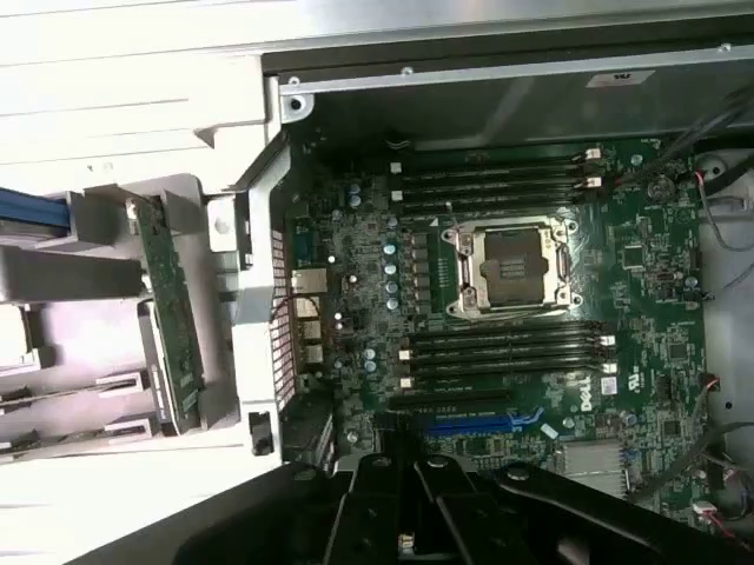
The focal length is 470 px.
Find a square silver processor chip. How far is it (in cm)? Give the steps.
Pixel: (514, 265)
Edges: (457, 271), (569, 264)
Apparent span = sqrt((569 - 457)^2 + (271 - 264)^2) = 112 px
Physical span ≈ 8.4 cm
Distance = focal length * physical span / apparent span = 470 * 8.4 / 112 = 35.2 cm
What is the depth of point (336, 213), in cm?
35.3
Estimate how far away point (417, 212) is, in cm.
35.2
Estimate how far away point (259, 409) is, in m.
0.206
